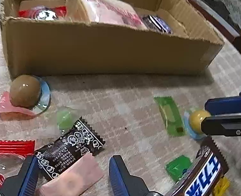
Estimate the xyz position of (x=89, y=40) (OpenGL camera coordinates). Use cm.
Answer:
(-2.3, 4.6, -15.0)

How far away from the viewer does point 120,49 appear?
0.559 feet

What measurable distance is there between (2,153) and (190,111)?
192mm

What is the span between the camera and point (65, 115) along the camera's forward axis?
144 mm

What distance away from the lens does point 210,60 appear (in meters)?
0.241

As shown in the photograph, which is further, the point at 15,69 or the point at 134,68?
the point at 134,68

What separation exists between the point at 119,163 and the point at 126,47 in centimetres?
10.2

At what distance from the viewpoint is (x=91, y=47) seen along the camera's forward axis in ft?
0.516

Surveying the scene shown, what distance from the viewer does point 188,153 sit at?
179 mm

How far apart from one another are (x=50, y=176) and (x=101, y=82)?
105mm

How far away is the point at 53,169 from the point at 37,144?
0.024 meters

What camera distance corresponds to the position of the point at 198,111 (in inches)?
7.76

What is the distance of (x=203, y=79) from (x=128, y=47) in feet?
0.503

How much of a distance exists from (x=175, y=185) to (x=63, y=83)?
13.1 centimetres

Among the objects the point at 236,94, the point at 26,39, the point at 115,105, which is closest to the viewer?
the point at 26,39

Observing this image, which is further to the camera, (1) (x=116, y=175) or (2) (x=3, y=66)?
(2) (x=3, y=66)

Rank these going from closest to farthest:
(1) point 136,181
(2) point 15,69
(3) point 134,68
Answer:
(1) point 136,181
(2) point 15,69
(3) point 134,68

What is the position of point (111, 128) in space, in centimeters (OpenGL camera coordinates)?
(-0.8, -2.6, -16.4)

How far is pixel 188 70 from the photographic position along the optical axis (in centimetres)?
24.3

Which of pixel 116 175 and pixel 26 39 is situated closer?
pixel 116 175

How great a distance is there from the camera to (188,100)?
0.226m

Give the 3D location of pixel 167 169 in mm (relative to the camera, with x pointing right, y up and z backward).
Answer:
(43, -59, -157)

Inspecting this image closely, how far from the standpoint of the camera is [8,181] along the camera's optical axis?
7.7 cm
